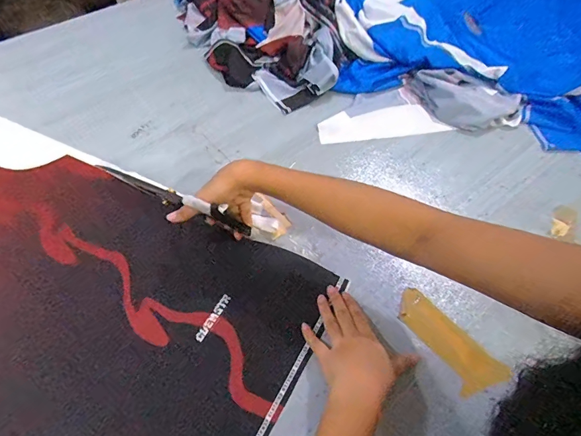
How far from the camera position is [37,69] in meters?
1.033

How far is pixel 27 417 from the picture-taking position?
1.435 ft

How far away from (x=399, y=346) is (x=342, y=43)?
620mm

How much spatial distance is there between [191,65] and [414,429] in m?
0.785

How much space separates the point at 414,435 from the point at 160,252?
39.7cm

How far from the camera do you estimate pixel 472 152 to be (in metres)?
0.634

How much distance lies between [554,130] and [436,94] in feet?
0.709

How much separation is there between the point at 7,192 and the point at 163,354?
401 millimetres

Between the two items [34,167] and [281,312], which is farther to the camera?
[34,167]

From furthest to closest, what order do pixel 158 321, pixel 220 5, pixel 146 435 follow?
pixel 220 5 → pixel 158 321 → pixel 146 435

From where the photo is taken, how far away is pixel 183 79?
0.791 m

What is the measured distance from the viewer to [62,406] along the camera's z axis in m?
0.442

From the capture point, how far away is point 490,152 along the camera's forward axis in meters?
0.629

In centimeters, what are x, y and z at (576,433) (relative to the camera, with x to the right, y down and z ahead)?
(22.0, 16.5, 27.7)

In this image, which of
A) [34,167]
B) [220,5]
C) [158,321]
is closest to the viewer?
[158,321]

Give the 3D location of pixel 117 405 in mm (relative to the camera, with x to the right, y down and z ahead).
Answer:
(-197, 214, 439)

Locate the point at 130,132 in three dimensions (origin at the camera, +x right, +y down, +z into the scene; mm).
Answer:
(-296, -158, 715)

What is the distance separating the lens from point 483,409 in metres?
0.398

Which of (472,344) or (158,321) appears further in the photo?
(158,321)

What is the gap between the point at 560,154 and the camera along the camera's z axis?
616 millimetres

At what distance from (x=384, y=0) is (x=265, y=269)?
0.649 m

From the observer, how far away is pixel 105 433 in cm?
42.5

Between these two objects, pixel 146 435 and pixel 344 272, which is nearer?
pixel 146 435
